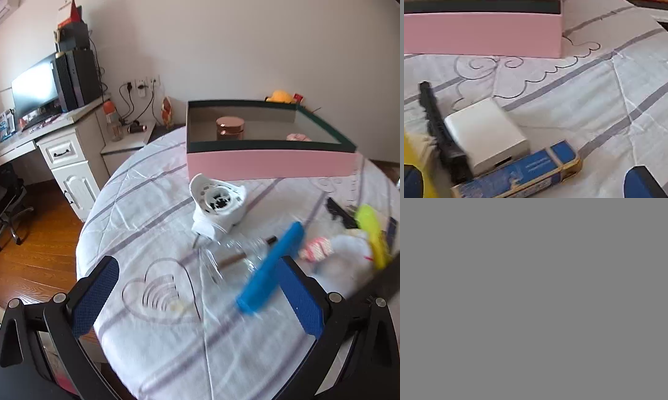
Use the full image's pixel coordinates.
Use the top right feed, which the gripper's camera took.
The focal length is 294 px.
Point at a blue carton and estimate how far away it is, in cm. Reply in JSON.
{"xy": [518, 183], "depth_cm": 16.4}
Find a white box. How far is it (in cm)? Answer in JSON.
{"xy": [487, 133], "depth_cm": 18.4}
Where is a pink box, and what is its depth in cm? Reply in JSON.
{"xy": [442, 31], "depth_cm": 27.6}
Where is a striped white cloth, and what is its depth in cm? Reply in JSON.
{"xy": [623, 100], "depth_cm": 23.1}
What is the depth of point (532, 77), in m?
0.26
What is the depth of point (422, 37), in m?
0.28
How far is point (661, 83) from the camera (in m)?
0.25
